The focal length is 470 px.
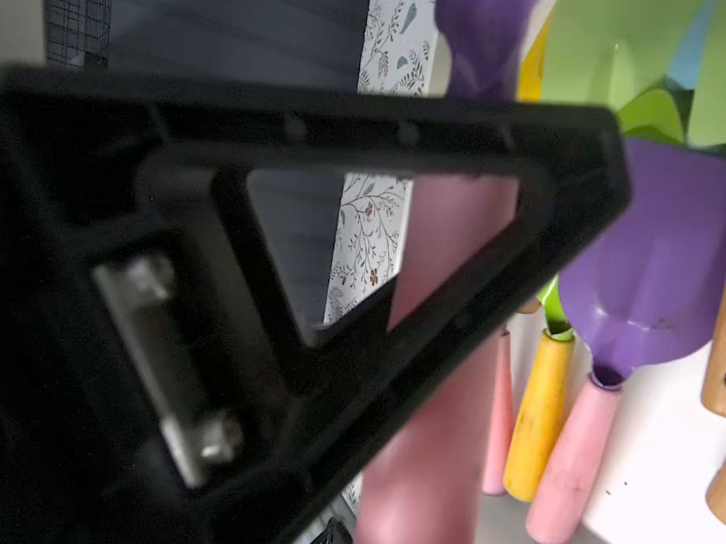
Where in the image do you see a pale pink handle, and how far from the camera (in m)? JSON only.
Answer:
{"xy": [419, 517], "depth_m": 0.076}

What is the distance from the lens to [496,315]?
0.225 ft

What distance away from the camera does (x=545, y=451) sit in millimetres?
244

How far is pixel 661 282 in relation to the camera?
0.19 metres

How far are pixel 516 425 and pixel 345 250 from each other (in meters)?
0.36

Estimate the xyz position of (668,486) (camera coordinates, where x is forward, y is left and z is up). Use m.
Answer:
(0.210, -0.144, -0.095)

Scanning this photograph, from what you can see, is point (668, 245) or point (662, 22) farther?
point (662, 22)

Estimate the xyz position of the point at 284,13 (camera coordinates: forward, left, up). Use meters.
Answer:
(0.641, 0.099, 0.307)

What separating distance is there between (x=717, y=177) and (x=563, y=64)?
101 millimetres

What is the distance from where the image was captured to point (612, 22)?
0.24m

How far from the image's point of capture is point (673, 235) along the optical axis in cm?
19.2

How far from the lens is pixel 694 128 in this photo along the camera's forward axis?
0.20 metres

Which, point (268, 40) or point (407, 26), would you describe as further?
point (268, 40)

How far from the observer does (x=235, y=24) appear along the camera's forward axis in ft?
2.03

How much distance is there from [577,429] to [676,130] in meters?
0.13

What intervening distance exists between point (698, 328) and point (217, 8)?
0.61 m

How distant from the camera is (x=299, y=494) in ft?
0.20
